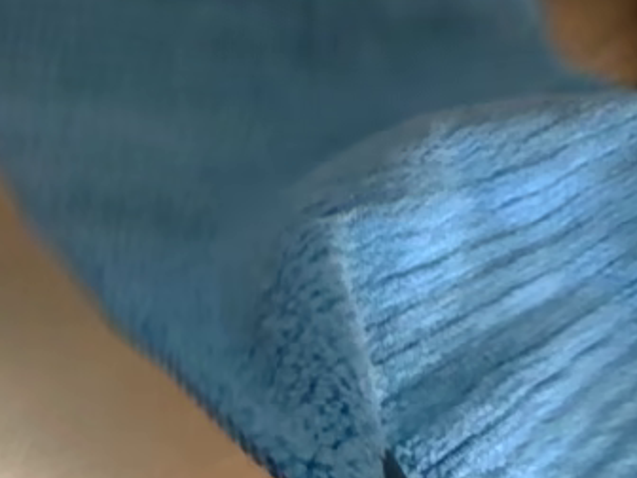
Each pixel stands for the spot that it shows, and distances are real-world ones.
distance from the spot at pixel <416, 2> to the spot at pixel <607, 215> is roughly 17.5cm
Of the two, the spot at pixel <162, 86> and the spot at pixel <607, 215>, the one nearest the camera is the spot at pixel <607, 215>.
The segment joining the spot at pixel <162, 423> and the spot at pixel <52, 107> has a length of 13.7cm.
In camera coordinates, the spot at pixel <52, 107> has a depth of 22.2cm.
